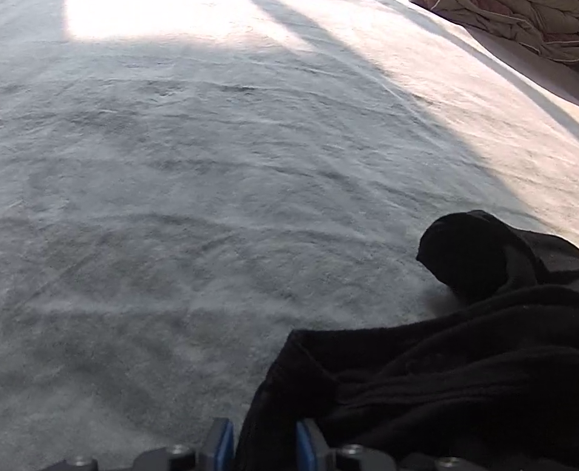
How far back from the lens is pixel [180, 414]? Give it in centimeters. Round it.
The depth is 16 cm.
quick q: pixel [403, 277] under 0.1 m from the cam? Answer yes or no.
No.
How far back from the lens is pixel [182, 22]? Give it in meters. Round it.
About 0.50 m.
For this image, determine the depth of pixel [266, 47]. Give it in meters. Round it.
Its depth is about 0.46 m.
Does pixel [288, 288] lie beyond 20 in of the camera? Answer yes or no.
No.
